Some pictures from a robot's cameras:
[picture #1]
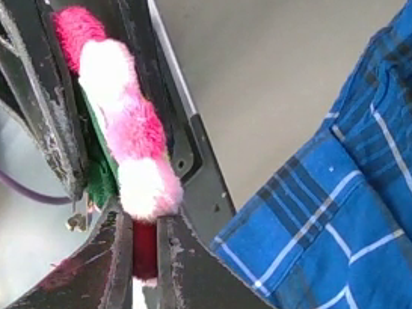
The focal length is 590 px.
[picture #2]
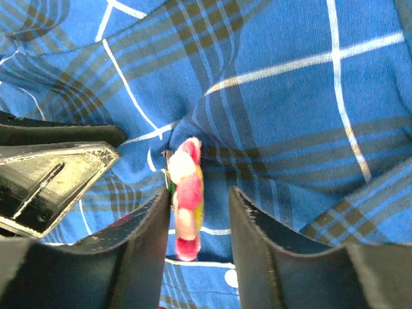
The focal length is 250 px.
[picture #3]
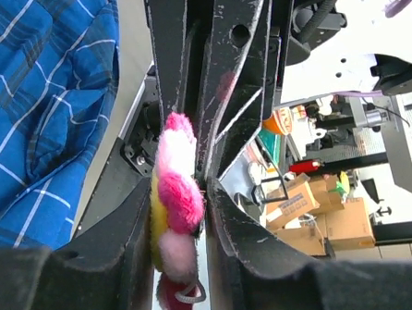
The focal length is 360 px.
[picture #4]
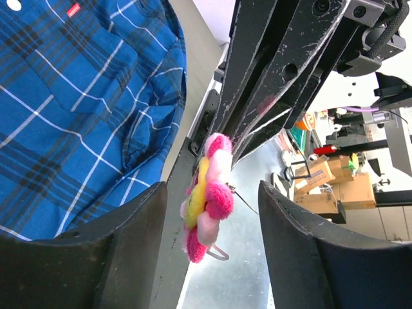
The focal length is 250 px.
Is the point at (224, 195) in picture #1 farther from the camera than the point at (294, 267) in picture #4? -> yes
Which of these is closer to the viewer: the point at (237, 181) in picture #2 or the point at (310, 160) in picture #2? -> point at (310, 160) in picture #2
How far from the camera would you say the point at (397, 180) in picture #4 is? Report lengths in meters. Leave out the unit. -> 4.206
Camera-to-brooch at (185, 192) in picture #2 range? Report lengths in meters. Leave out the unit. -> 0.134
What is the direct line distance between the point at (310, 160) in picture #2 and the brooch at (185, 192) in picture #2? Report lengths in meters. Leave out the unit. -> 0.066
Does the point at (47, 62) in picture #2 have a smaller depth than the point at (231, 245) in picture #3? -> no
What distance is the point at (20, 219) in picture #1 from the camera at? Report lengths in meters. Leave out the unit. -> 0.700
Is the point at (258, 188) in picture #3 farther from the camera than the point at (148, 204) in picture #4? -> yes
